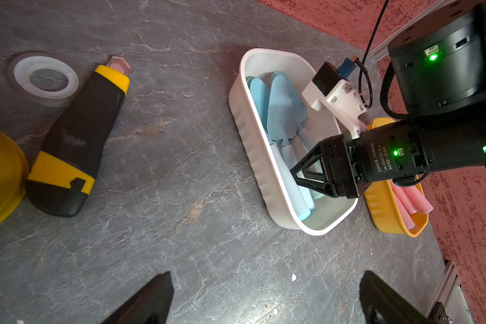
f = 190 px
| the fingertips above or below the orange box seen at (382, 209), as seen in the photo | below |
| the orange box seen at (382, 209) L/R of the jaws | right |
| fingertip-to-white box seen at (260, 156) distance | 17 cm |
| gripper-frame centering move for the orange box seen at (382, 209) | right: 25 cm and down: 16 cm |
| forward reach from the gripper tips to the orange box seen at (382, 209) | 26 cm |
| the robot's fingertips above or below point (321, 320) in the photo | above |
